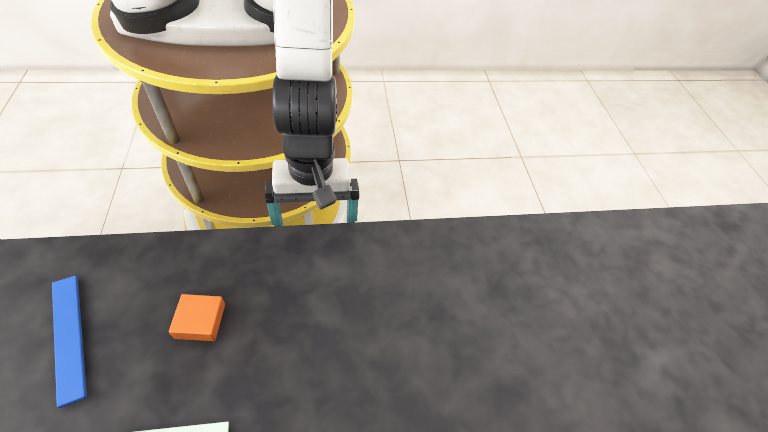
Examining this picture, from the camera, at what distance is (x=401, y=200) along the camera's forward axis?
185.1cm

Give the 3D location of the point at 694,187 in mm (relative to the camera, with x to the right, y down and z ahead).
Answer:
(1484, -136, 2049)

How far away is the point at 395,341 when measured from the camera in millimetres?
597

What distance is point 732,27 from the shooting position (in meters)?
2.452

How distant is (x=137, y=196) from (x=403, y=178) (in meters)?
1.111

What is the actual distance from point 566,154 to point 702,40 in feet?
4.128

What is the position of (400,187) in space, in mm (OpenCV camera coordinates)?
(73, -126, 1895)

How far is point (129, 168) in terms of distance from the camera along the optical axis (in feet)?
6.011

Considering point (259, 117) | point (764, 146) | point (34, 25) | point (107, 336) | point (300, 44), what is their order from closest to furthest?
1. point (300, 44)
2. point (107, 336)
3. point (259, 117)
4. point (34, 25)
5. point (764, 146)

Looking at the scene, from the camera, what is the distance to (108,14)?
0.934m

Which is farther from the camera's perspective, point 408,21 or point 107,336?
point 408,21

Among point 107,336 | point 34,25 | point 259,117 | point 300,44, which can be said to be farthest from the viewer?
point 34,25

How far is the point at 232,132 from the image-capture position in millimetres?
1066

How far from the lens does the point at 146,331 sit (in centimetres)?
57.7

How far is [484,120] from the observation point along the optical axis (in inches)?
87.27

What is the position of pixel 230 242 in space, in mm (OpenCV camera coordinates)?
(-240, 41, 671)

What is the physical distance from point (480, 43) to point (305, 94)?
2103mm

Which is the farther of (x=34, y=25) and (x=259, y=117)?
(x=34, y=25)

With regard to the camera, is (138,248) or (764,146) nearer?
(138,248)

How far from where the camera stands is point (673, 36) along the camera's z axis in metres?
2.453

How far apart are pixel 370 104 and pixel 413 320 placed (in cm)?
176.1

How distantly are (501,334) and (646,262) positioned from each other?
11.82 inches

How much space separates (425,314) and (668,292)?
1.303 ft
